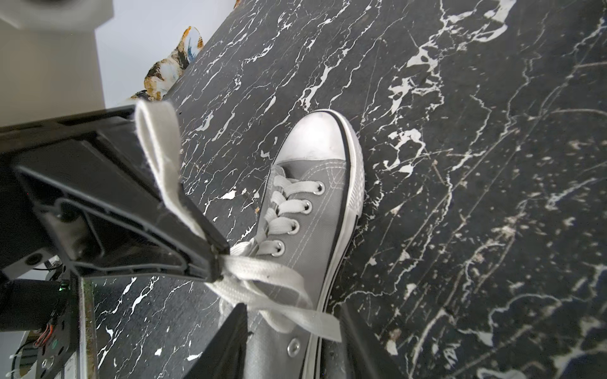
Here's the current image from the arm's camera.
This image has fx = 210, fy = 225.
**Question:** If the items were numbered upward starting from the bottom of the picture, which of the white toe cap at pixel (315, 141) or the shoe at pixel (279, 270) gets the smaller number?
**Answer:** the shoe

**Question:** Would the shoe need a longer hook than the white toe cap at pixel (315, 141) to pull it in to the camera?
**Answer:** no

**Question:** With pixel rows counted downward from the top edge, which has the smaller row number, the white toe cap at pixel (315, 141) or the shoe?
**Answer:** the white toe cap

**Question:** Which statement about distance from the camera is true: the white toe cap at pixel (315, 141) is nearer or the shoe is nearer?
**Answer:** the shoe is nearer

